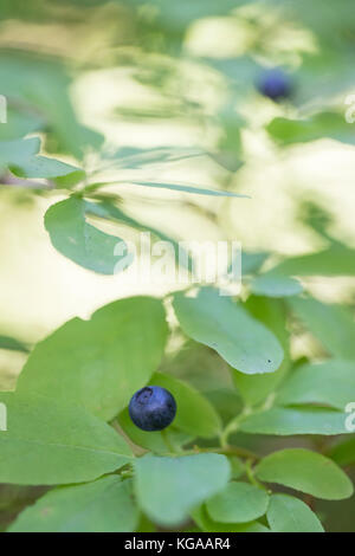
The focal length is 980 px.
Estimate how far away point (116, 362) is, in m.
0.170
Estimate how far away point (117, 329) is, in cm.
17.6
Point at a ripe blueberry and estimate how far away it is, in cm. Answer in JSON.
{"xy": [152, 408], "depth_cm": 16.1}
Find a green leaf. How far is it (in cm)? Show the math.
Position in the image: (99, 356)
Edges: (19, 390), (166, 323)
Size in the image = sqrt((166 - 19)^2 + (390 - 323)^2) = 162 px
Real size ≈ 2.8 cm
Distance = focal length * real size / size in the image = 980 * 2.8 / 162 = 16.9 cm
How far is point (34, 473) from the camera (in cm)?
14.6
